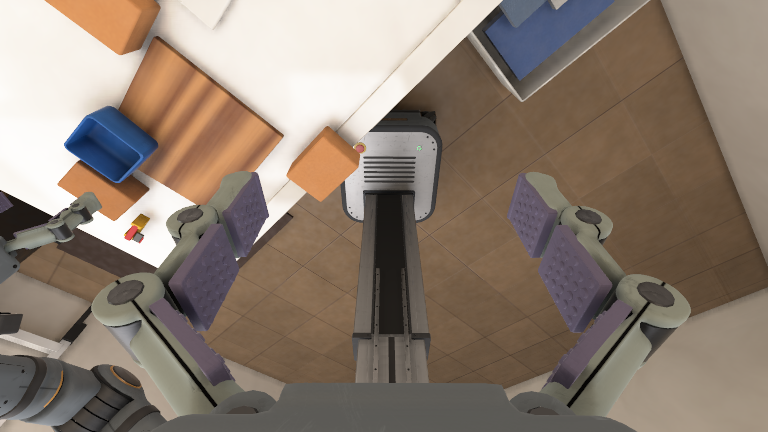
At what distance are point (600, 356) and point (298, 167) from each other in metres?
0.52

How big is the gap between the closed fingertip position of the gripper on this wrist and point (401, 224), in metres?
1.07

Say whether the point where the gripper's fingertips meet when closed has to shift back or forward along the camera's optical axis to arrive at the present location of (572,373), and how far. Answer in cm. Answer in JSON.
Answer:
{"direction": "back", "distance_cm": 7.3}

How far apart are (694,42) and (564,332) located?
1971 mm

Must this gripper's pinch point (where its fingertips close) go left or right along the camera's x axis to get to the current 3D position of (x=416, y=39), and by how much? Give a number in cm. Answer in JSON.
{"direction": "right", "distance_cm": 4.6}

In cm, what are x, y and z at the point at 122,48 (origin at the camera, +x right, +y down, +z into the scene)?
(-35.6, -22.8, 44.0)

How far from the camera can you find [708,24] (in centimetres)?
105.8

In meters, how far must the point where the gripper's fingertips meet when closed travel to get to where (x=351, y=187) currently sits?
1.25

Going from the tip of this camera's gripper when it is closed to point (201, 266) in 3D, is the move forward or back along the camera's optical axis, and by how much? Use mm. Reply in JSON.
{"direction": "back", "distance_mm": 46}

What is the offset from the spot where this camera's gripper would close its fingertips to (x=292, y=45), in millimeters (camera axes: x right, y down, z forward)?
(-138, -244, 342)

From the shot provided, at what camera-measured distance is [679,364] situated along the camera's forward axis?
2209mm

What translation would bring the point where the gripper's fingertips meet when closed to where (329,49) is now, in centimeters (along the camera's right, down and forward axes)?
(-8.3, -24.0, 34.5)

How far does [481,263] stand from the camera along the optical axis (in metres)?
1.99

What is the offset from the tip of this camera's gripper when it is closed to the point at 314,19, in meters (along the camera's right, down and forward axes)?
(-0.101, -0.270, 0.322)

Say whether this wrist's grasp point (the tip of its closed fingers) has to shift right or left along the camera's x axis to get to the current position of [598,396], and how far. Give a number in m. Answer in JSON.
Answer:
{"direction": "right", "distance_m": 0.043}

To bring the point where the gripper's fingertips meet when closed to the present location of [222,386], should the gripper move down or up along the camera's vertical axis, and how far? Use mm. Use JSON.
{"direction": "down", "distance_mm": 46}

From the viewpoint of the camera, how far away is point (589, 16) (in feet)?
3.44

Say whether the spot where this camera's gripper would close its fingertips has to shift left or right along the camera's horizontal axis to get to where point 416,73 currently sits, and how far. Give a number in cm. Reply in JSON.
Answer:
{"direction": "right", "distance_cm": 4.8}

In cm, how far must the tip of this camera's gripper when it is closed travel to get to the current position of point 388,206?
116.3

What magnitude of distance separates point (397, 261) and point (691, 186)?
1.67 m
